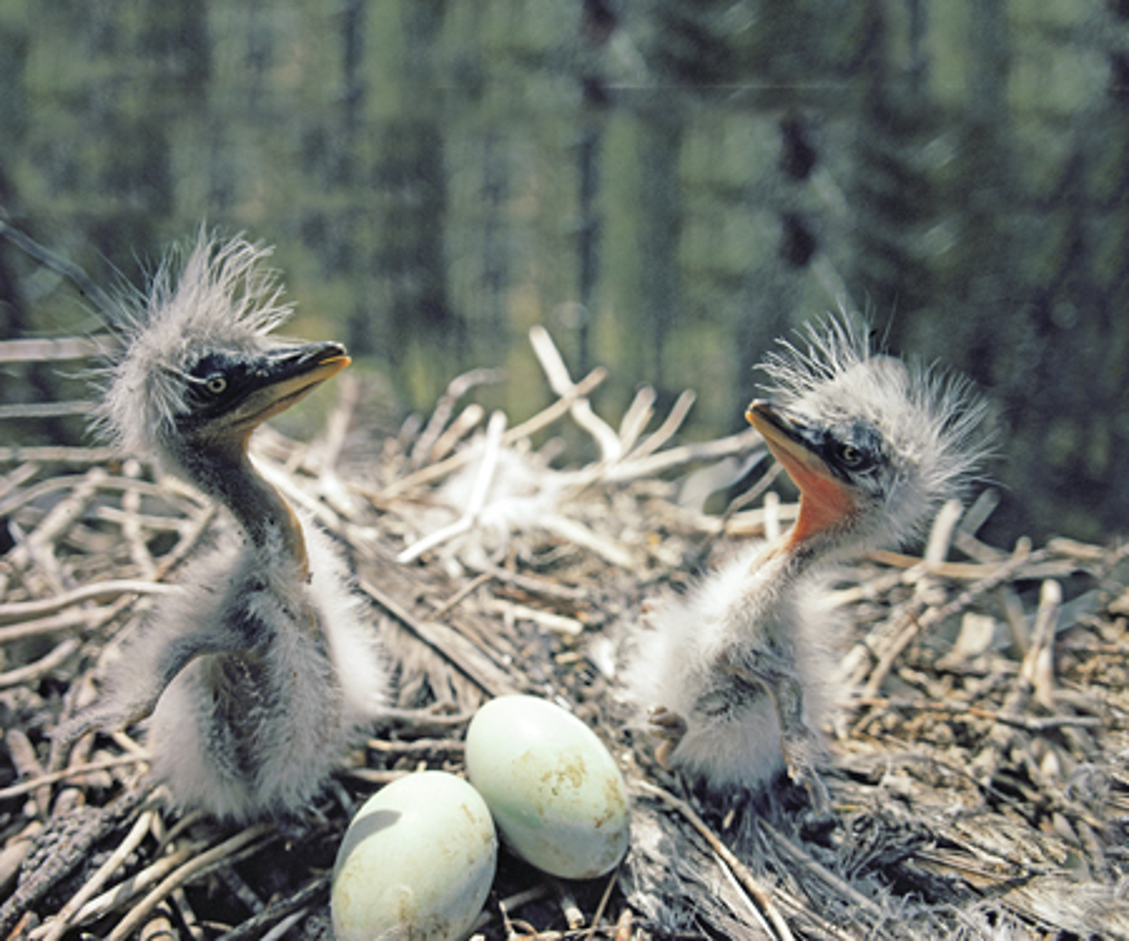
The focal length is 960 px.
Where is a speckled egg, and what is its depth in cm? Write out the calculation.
Position in the image: (548, 786)
Edges: (487, 703), (610, 869)
Apparent size = √((610 − 487)² + (869 − 703)²) = 207 px
Real size ≈ 5.7 cm
Depth = focal length × real size / apparent size = 960 × 5.7 / 207 = 26.4 cm
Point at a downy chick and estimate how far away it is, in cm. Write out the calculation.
Position in the image: (267, 573)
Edges: (201, 237), (262, 814)
Apparent size = √((262 − 201)² + (814 − 237)²) = 580 px
Real size ≈ 17.0 cm
Depth = focal length × real size / apparent size = 960 × 17.0 / 580 = 28.1 cm
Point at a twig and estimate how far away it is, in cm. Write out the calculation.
Position in the image: (505, 440)
Edges: (375, 500), (605, 377)
Apparent size = √((605 − 375)² + (500 − 377)²) = 261 px
Real size ≈ 12.1 cm
Depth = focal length × real size / apparent size = 960 × 12.1 / 261 = 44.5 cm
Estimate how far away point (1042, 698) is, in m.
0.34
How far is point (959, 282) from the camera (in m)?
0.56
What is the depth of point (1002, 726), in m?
0.33
